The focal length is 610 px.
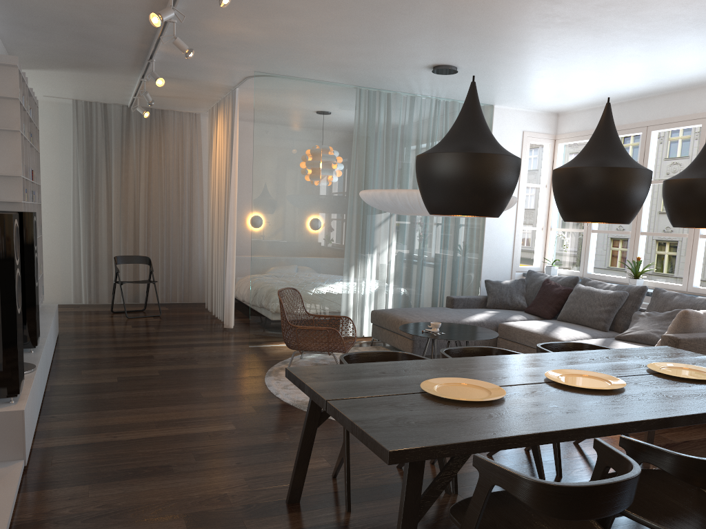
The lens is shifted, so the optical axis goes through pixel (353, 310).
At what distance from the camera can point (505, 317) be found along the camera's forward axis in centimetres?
639

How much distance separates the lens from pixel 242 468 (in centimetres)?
335

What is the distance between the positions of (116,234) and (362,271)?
3.83 meters

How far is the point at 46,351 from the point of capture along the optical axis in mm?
4801

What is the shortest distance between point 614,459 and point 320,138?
201 inches

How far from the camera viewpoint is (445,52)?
200 inches

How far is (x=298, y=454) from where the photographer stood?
290 centimetres

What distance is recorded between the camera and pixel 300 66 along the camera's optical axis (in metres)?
5.76

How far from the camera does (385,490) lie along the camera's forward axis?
3.16m

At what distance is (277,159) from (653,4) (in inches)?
143

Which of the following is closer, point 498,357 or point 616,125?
point 498,357

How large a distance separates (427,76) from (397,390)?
432cm

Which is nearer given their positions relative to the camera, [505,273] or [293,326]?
[293,326]

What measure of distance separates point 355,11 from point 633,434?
3.48 meters

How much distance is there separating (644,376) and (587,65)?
3.38 m

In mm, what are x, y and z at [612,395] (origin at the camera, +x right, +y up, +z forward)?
(1115, -367, 2620)

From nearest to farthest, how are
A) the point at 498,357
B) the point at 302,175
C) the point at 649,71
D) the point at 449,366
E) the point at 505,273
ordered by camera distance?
the point at 449,366 < the point at 498,357 < the point at 649,71 < the point at 302,175 < the point at 505,273

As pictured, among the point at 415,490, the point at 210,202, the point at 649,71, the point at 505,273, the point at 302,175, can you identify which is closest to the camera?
the point at 415,490

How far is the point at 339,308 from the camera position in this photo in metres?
6.79

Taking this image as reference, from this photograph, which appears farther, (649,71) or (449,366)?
(649,71)

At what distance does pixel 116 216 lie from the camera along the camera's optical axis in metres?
8.51

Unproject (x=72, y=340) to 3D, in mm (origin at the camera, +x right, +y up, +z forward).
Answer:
(-2930, -316, 6358)

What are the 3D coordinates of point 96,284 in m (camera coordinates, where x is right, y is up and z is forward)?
(-3.56, 0.36, 8.48)
